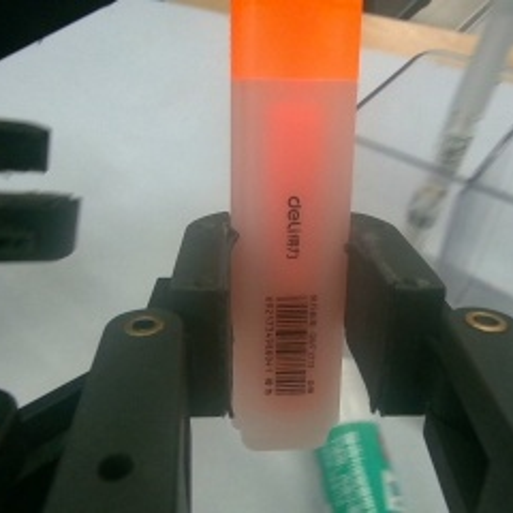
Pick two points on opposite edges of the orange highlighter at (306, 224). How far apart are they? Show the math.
Physical size: about 2.3 cm
Edges: (234, 224), (347, 224)
Size in the image = 347 - 234 = 113 px
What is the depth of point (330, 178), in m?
0.091
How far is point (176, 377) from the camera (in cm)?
6.1
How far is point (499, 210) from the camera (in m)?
0.119
